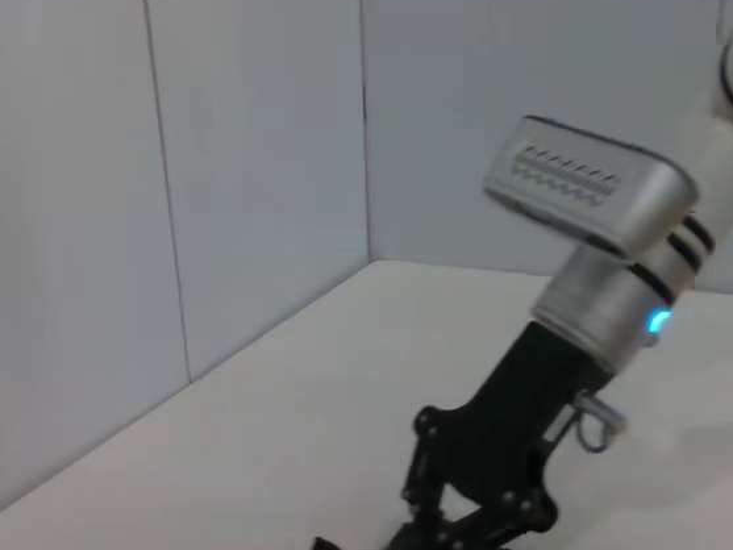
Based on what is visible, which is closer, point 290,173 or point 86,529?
point 86,529

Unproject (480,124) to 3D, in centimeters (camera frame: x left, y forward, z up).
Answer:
(-13.3, 93.5, 17.6)

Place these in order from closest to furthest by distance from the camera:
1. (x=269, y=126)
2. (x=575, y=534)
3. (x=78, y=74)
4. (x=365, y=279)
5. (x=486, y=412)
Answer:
(x=486, y=412) < (x=575, y=534) < (x=78, y=74) < (x=269, y=126) < (x=365, y=279)

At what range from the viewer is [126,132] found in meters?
0.60

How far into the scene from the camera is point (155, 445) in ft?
2.03

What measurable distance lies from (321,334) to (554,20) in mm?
419

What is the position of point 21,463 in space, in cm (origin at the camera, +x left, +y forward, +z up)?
(23.7, 55.8, -13.0)

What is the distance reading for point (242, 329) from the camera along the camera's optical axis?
0.79m

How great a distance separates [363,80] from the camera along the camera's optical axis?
961mm

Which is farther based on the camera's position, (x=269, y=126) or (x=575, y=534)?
(x=269, y=126)

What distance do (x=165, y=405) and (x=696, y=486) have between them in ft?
1.37

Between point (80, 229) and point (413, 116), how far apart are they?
0.49 metres

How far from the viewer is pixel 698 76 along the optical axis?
834 mm

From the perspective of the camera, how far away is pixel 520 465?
40.0 centimetres

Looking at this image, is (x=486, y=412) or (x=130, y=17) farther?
(x=130, y=17)

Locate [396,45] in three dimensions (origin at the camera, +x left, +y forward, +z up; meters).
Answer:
(-0.035, 0.935, 0.267)

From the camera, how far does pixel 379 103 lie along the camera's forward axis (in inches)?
38.08

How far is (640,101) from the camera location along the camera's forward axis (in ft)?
2.83

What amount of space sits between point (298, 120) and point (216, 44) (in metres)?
0.16

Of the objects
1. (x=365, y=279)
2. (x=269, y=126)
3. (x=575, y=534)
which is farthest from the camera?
(x=365, y=279)

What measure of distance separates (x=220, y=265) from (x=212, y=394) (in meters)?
0.12

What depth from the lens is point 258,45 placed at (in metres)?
0.75

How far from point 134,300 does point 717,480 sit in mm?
452
